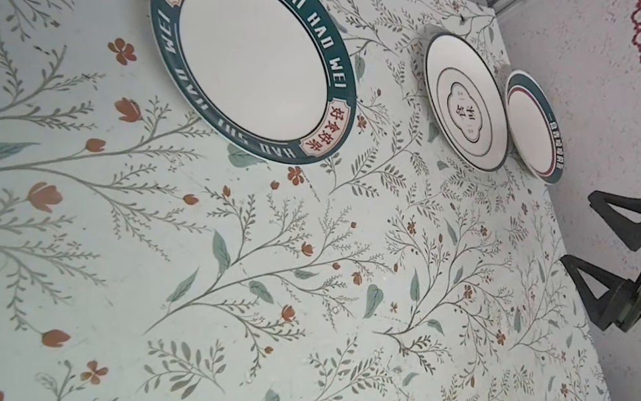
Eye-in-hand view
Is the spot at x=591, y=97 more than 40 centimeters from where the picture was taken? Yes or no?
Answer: Yes
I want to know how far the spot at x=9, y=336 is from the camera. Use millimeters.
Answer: 254 millimeters
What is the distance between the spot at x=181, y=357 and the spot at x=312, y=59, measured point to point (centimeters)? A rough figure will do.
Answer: 27 centimeters
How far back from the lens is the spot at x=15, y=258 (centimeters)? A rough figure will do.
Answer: 27 centimeters
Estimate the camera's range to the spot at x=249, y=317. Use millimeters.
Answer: 328 millimeters
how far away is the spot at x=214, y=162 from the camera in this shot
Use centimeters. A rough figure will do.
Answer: 35 centimeters
